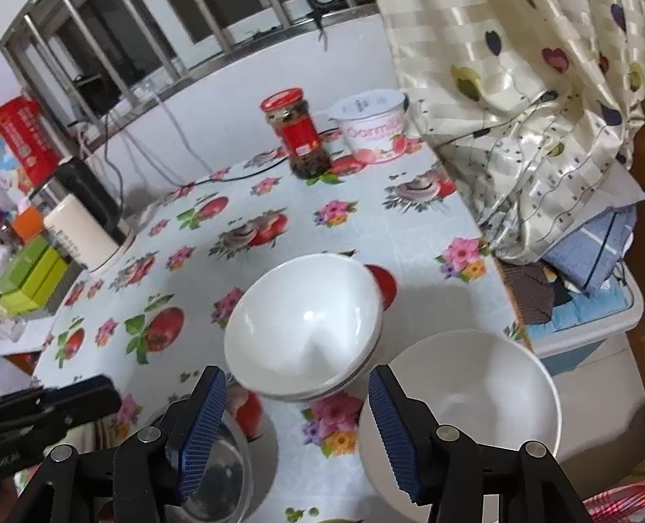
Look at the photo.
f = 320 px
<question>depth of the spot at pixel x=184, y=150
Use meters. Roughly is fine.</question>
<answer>The spot at pixel x=184, y=150 sits about 0.71 m away.</answer>
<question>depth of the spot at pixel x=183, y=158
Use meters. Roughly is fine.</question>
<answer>The spot at pixel x=183, y=158 sits about 0.73 m away.</answer>
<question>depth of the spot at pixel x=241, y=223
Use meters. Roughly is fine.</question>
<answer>The spot at pixel x=241, y=223 sits about 0.45 m away.</answer>
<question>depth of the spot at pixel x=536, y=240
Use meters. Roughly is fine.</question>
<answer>The spot at pixel x=536, y=240 sits about 0.43 m away.</answer>
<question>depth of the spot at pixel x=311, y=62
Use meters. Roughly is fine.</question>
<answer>The spot at pixel x=311, y=62 sits about 0.57 m away.</answer>
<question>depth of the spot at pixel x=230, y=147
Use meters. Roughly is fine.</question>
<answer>The spot at pixel x=230, y=147 sits about 0.71 m away.</answer>
